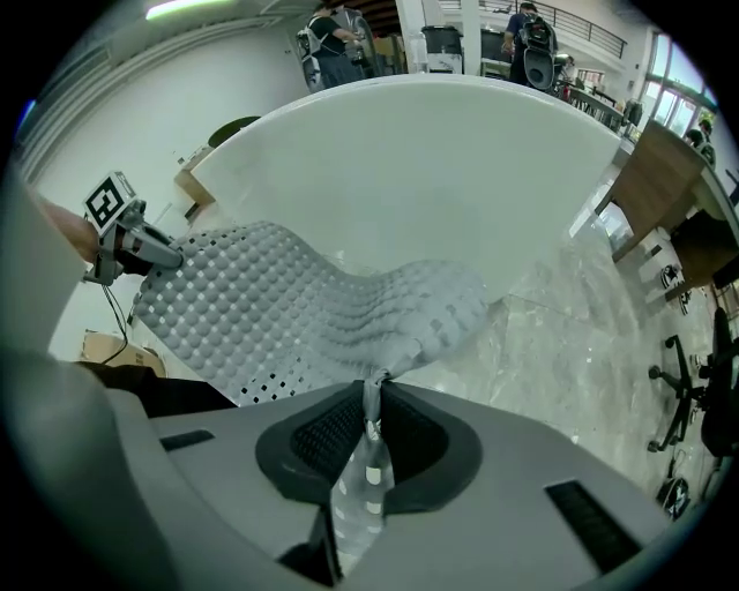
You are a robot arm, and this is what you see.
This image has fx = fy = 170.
### What's the straight distance from the surface at (519, 328) over to the surface at (445, 380)?
[A] 196 mm [B] 330 mm [C] 556 mm
B

### What's the straight distance from the surface at (378, 226) over to the surface at (510, 309)?
[A] 554 mm [B] 1190 mm
A

### What's the straight distance from the surface at (507, 314) over to the surface at (502, 305)?
[A] 63 mm [B] 38 mm
B

